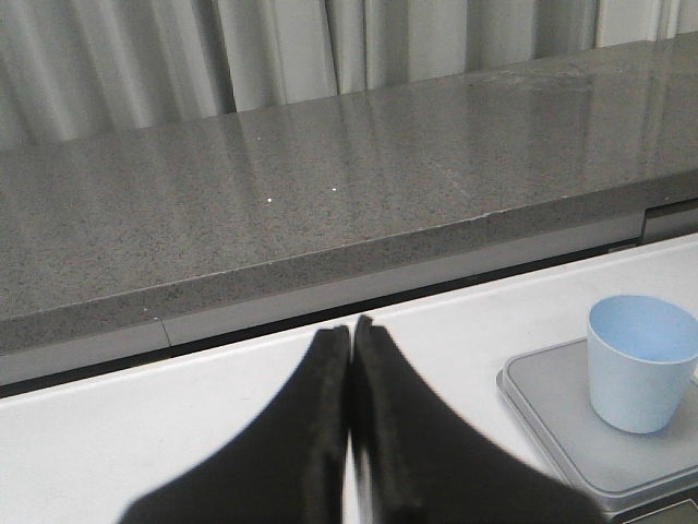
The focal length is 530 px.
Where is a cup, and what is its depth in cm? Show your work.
Location: (644, 338)
Edge pixels: (642, 296), (642, 432)
Size in pixels = 432 - 296 = 136 px
True size ≈ 10.0 cm
Distance = focal length · true size / size in pixels = 530 · 10.0 / 136 = 39.0 cm
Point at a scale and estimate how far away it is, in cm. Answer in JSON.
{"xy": [640, 477], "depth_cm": 37.5}
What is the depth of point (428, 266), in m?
0.624
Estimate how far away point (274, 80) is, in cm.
112.7
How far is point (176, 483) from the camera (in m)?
0.063
